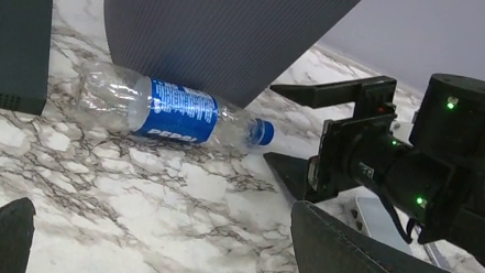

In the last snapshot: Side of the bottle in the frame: left.
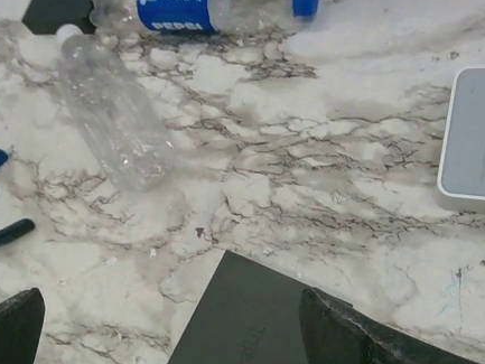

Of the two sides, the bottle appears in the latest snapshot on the left.
